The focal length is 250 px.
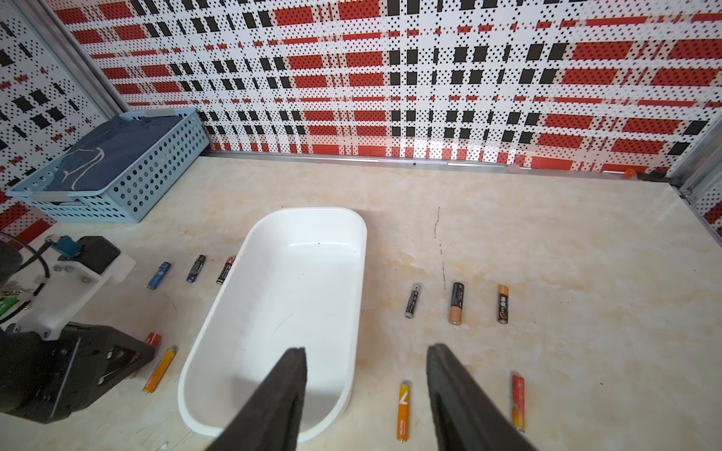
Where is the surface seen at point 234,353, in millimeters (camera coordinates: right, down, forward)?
(-153, 147, 302)

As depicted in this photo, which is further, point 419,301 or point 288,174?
point 288,174

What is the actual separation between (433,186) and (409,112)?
0.517 feet

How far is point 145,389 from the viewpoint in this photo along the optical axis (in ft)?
0.948

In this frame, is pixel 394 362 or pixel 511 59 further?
pixel 511 59

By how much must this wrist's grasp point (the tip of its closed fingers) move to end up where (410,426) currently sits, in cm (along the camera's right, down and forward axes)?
(4.6, 13.6, 15.3)

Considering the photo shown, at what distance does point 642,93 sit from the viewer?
395 mm

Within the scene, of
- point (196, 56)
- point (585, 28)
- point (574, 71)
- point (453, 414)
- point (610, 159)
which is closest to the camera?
point (453, 414)

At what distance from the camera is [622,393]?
24.8 cm

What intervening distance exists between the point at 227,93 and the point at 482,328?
2.159 feet

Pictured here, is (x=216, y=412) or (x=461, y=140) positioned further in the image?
(x=461, y=140)

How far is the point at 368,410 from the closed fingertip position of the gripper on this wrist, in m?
0.209

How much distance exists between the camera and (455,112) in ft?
1.638

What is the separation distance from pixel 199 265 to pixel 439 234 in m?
0.384

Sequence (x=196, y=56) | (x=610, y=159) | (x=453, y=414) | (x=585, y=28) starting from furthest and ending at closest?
1. (x=196, y=56)
2. (x=610, y=159)
3. (x=585, y=28)
4. (x=453, y=414)

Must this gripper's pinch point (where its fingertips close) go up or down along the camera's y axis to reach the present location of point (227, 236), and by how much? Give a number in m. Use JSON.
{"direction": "up", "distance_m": 0.027}

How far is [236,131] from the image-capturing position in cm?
64.3

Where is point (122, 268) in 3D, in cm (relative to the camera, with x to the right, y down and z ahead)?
(-27.1, 4.8, 28.3)

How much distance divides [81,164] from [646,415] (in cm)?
89.4

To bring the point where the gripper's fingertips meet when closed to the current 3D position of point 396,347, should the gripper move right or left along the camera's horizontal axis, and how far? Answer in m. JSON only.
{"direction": "right", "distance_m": 0.038}

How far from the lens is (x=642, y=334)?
28.1 centimetres

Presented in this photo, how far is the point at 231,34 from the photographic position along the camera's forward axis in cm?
47.9

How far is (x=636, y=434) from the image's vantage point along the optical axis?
0.228 meters

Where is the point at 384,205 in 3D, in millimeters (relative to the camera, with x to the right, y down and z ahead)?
(40, -29, 456)

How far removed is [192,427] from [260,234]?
8.05 inches

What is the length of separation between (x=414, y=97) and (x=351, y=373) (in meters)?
0.459

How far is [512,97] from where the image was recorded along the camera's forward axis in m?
0.453
